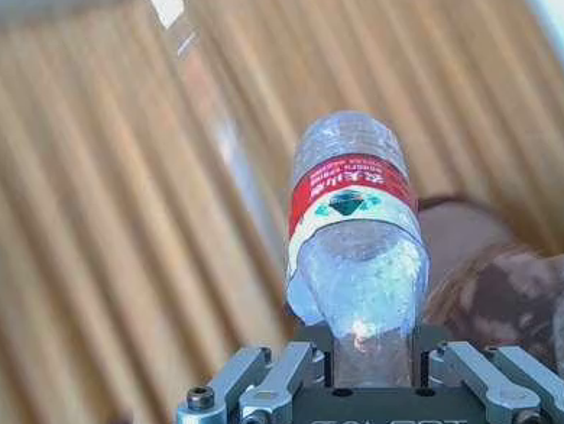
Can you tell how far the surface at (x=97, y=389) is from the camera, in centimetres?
153.6 cm
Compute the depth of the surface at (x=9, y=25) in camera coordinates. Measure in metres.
1.723 m
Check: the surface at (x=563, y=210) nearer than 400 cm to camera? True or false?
true
